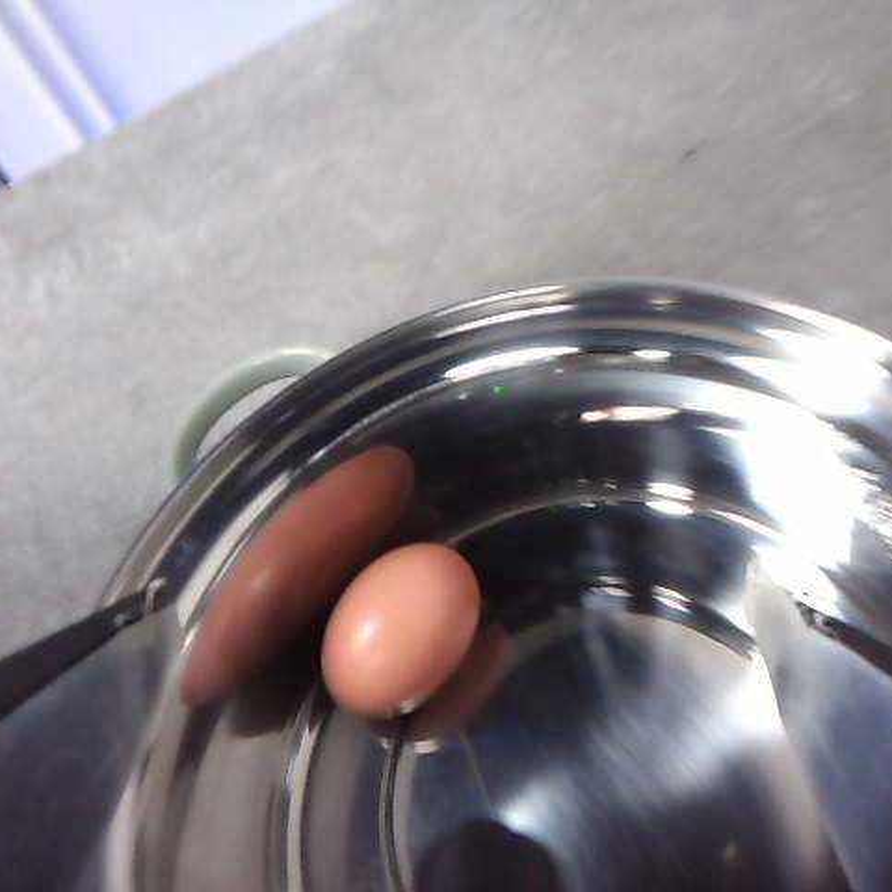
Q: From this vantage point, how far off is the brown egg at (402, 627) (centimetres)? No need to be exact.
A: 23 cm
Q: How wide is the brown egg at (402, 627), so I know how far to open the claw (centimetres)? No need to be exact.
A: 5 cm
